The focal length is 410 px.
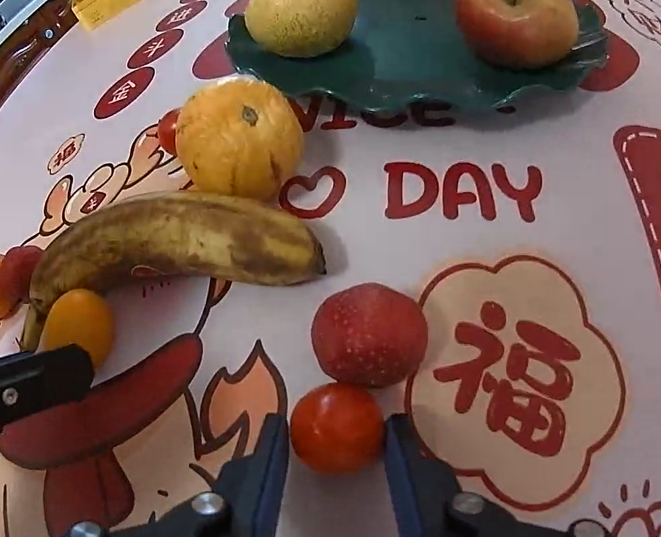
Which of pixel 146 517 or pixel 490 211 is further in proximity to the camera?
pixel 490 211

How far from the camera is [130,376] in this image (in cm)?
15.4

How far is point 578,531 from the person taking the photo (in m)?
0.058

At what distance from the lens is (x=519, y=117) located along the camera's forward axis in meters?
0.183

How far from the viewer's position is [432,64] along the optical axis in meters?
0.205

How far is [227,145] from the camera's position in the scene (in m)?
0.144

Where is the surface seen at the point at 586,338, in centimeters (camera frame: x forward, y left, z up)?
(12.6, -9.2, -2.3)

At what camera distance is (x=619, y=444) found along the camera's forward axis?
105mm

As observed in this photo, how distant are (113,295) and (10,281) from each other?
6.1 centimetres

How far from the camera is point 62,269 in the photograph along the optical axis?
155 mm

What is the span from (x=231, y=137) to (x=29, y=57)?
1540mm

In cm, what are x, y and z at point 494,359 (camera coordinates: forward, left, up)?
(13.0, -5.6, -3.0)

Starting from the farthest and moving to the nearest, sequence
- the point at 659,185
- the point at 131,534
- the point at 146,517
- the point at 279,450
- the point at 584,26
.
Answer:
the point at 584,26
the point at 659,185
the point at 146,517
the point at 279,450
the point at 131,534

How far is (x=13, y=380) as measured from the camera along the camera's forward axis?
0.096 metres

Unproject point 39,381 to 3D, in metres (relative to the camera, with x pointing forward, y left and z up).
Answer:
(0.106, 0.096, -0.034)

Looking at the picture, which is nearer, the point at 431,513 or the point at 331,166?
the point at 431,513

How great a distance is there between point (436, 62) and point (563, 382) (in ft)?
0.583

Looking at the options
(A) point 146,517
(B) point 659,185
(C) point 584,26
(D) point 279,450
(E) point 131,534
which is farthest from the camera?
(C) point 584,26

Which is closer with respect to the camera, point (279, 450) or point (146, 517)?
point (279, 450)

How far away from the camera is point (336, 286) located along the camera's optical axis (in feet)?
0.509

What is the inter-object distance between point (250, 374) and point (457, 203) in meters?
0.107

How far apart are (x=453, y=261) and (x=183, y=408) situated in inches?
4.60

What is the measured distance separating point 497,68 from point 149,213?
190mm
